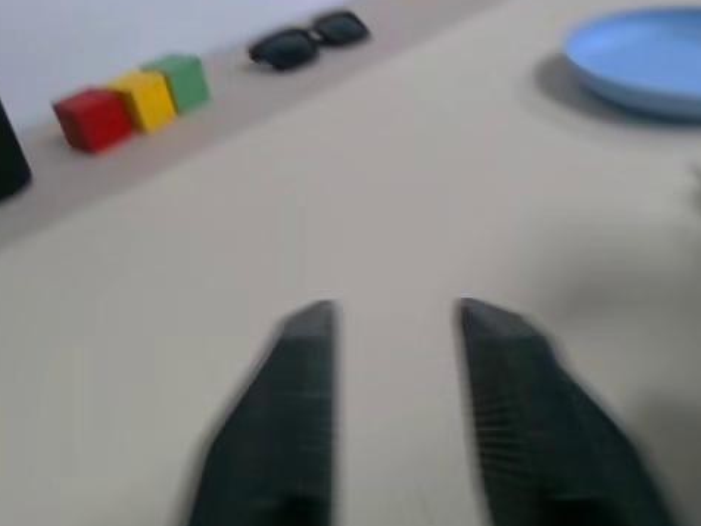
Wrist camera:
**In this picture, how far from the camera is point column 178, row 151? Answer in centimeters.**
~45.1 centimeters

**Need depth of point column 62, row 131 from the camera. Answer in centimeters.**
~51.5 centimeters

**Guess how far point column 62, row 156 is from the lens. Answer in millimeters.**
~471 millimeters

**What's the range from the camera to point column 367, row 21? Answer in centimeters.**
~66.6 centimeters

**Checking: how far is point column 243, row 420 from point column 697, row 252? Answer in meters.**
~0.287 meters

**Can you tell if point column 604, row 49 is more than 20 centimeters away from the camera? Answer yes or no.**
Yes

